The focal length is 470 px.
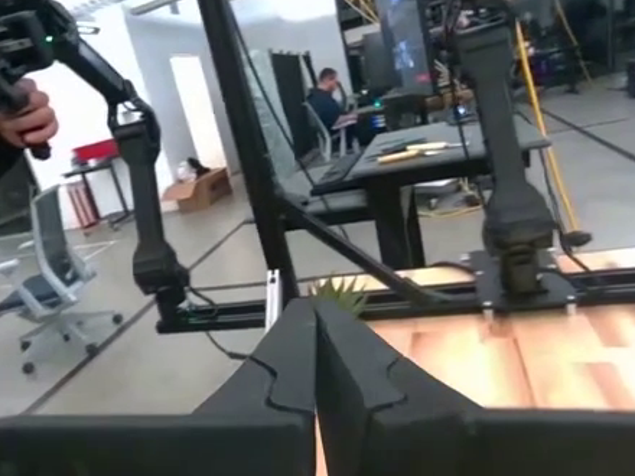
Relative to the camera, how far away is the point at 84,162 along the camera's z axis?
573.8cm

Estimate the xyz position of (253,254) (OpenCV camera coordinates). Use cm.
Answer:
(-55.9, 14.1, 397.0)

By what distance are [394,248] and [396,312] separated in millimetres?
520

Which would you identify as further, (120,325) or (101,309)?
(101,309)

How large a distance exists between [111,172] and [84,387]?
417.3cm

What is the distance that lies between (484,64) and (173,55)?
5929mm

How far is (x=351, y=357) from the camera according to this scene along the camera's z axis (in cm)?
7.6

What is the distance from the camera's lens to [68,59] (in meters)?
0.668

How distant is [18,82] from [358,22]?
5.669 m

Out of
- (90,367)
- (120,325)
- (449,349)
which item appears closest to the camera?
(449,349)

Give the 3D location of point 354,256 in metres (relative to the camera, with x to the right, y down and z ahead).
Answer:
(0.055, 0.028, 0.749)

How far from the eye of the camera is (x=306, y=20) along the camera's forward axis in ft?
18.605

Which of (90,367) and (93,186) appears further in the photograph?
(93,186)

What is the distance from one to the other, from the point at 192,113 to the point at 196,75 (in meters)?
0.484

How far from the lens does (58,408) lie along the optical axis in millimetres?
2260

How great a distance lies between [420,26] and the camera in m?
1.128

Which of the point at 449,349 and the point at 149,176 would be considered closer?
the point at 449,349

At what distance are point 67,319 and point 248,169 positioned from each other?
2.845 meters

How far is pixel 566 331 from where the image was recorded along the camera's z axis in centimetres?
65.3

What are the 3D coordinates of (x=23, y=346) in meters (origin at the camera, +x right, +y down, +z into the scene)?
(-1.952, 0.726, 2.897)

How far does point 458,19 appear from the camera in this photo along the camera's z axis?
26.98 inches

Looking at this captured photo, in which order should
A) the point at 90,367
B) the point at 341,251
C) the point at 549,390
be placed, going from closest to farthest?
1. the point at 549,390
2. the point at 341,251
3. the point at 90,367

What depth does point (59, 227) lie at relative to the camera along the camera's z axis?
9.368ft
